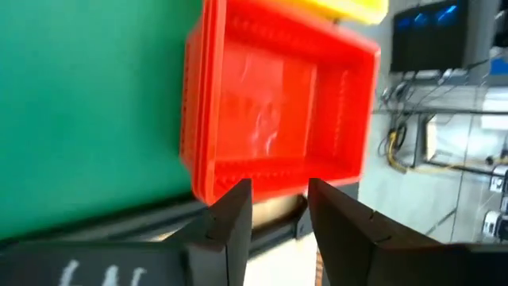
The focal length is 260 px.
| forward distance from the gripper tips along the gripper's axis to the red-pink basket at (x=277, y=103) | 14cm |
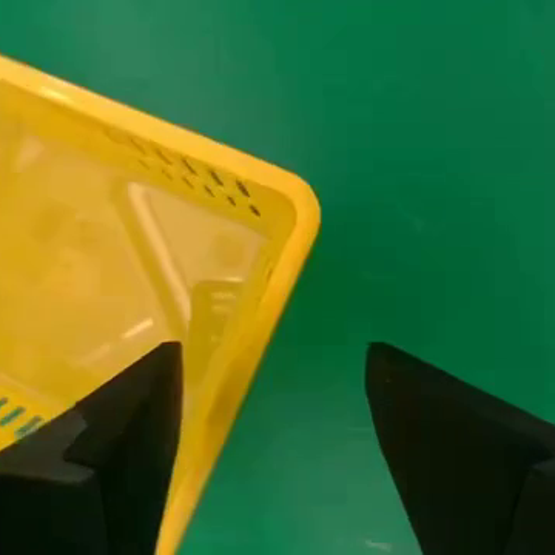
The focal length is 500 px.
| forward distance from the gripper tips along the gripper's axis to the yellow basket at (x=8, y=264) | 7cm |
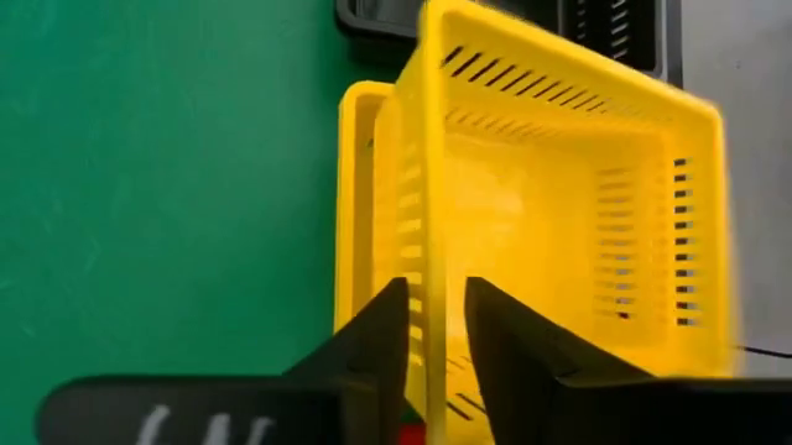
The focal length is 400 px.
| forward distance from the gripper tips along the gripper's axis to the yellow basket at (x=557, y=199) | 9cm |
